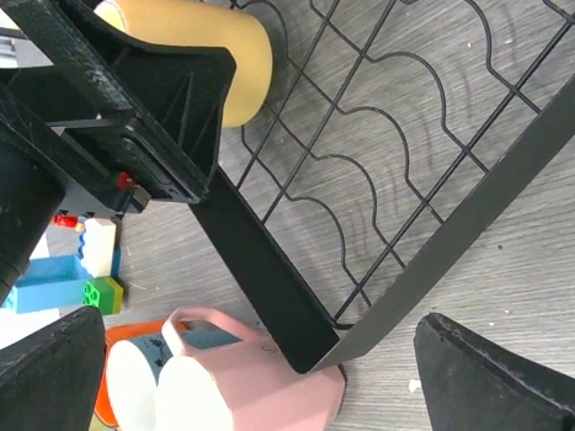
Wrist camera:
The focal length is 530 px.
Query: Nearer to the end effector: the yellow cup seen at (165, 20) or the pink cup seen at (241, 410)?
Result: Go with the pink cup.
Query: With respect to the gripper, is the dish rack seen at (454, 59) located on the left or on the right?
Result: right
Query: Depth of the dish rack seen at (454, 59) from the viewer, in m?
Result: Maybe 0.293 m.
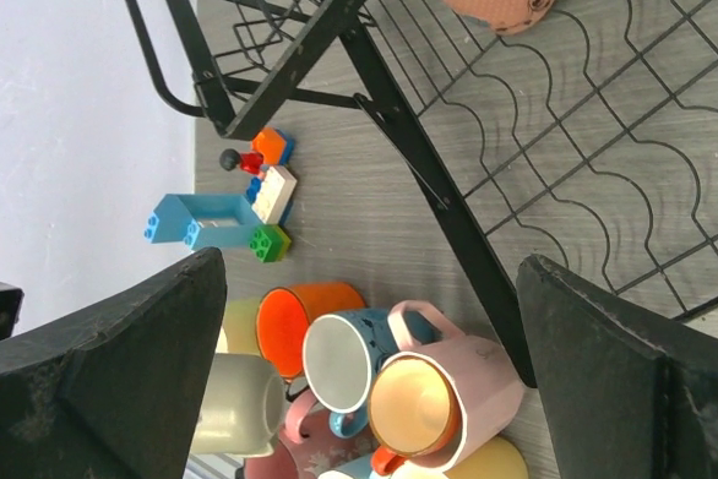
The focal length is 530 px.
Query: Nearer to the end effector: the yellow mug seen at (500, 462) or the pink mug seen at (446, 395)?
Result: Go with the pink mug.
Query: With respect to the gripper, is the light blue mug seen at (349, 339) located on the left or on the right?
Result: left
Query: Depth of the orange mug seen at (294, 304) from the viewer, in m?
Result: Maybe 0.516 m.
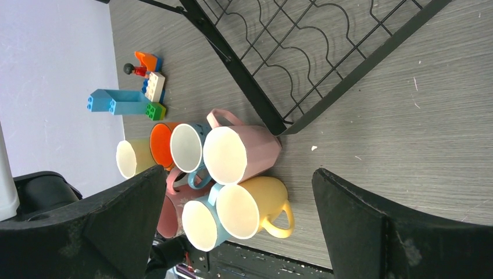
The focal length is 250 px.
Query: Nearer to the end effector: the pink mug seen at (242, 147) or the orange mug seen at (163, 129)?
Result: Go with the pink mug.
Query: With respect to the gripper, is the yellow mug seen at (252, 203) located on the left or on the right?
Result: right
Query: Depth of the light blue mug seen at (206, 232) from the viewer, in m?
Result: Maybe 0.398 m.
